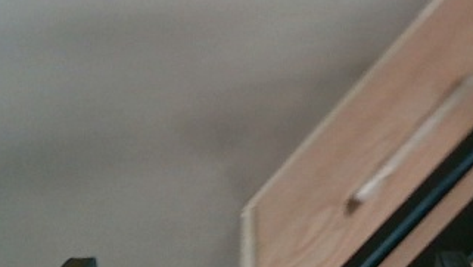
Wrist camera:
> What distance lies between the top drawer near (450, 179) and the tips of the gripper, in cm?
Looks like 12.3 centimetres.
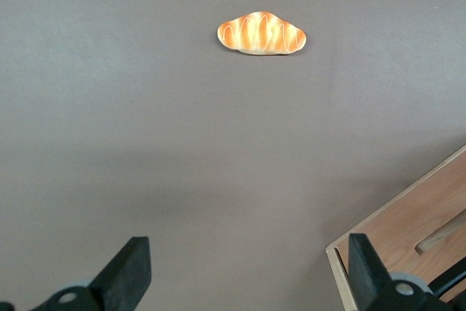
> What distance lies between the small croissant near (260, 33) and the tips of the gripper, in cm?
Looks like 37.7 centimetres.
